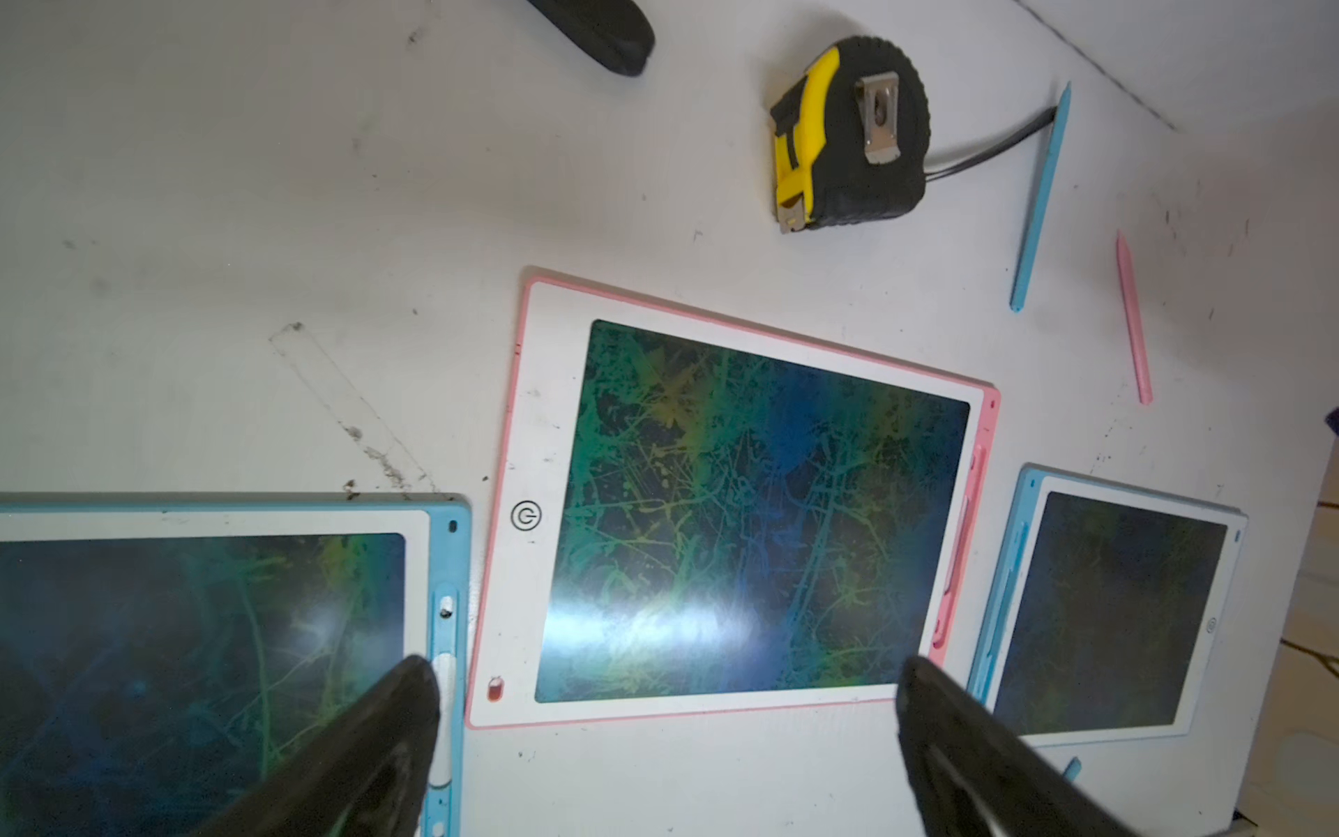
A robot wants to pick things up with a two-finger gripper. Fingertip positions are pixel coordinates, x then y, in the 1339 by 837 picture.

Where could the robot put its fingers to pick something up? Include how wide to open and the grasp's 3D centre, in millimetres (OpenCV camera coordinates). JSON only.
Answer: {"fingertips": [[817, 48], [865, 243]], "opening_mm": 88, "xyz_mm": [87, -123, 231]}

